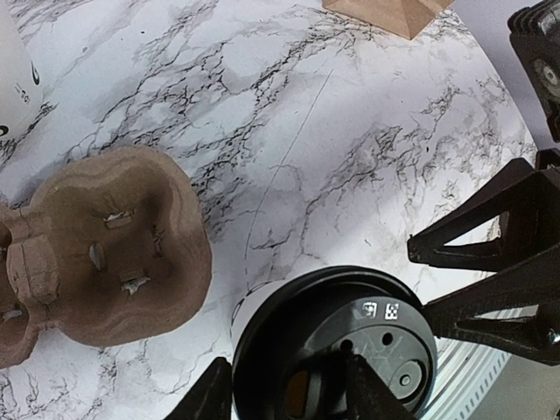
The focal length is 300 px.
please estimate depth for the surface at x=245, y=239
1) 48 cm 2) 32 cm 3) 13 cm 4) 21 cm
4) 21 cm
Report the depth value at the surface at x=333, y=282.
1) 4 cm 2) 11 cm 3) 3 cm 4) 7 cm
2) 11 cm
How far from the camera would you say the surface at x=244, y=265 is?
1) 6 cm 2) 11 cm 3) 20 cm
3) 20 cm
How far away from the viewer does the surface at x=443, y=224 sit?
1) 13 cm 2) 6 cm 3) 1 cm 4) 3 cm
1) 13 cm
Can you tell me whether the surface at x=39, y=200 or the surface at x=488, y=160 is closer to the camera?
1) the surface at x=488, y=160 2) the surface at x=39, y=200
2) the surface at x=39, y=200
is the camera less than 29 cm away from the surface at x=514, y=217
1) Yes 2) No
1) Yes
